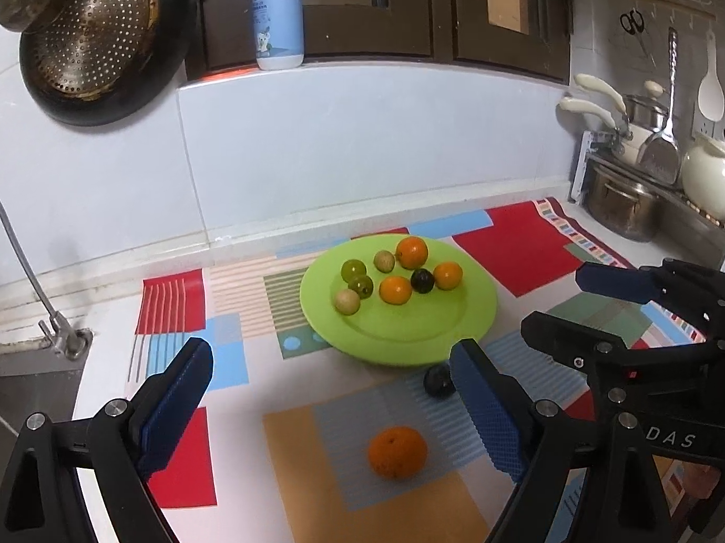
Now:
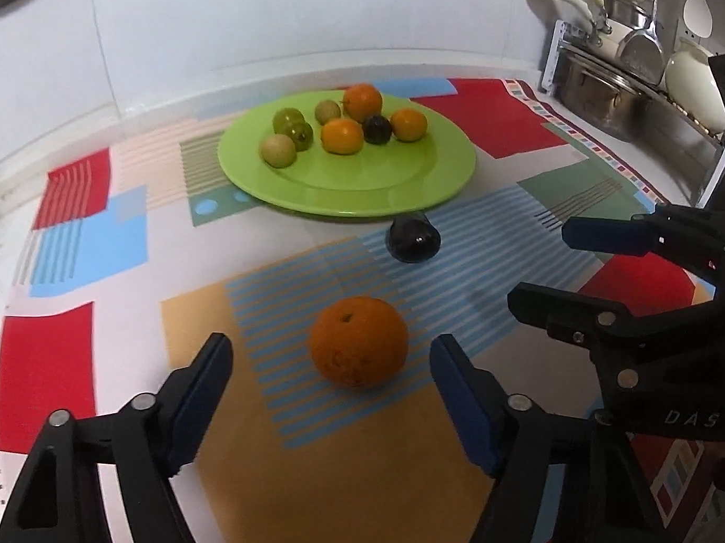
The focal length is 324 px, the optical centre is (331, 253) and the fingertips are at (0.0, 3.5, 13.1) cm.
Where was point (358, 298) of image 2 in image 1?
[402, 427]
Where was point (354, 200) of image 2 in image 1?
[402, 350]
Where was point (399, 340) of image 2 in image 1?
[423, 454]
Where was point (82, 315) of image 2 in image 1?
[197, 418]
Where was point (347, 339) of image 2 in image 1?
[391, 453]
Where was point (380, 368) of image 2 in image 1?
[409, 468]
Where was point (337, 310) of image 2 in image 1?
[386, 435]
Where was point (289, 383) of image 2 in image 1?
[353, 474]
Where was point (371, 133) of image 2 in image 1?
[418, 285]
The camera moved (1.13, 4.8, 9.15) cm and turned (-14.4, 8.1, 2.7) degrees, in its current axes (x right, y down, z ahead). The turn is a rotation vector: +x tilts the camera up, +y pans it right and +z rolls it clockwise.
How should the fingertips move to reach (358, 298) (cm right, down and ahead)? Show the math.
Match in image 1: (402, 427)
Lens distortion: too large to triangulate
Depth by eye ≈ 14.0 cm
Right of the camera = (x - centre x) × depth / focal length = (358 - 331) × 14.0 / 324 = 1.2 cm
Down from the camera = (y - centre y) × depth / focal length = (298 - 253) × 14.0 / 324 = 1.9 cm
From the fingertips = (right, down, depth) - fingertips = (1.2, 1.9, 14.0) - (0.0, 3.5, 13.1) = (1.2, -1.6, 0.9) cm
Would the fingertips close on that exact spot? maybe
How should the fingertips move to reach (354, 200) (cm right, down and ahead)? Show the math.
Match in image 1: (402, 350)
Lens distortion: too large to triangulate
Depth by eye ≈ 20.7 cm
Right of the camera = (x - centre x) × depth / focal length = (354 - 331) × 20.7 / 324 = 1.5 cm
Down from the camera = (y - centre y) × depth / focal length = (200 - 253) × 20.7 / 324 = -3.4 cm
From the fingertips = (right, down, depth) - fingertips = (1.5, -3.4, 20.7) - (0.0, 3.5, 13.1) = (1.5, -6.9, 7.6) cm
Would the fingertips close on that exact spot? no
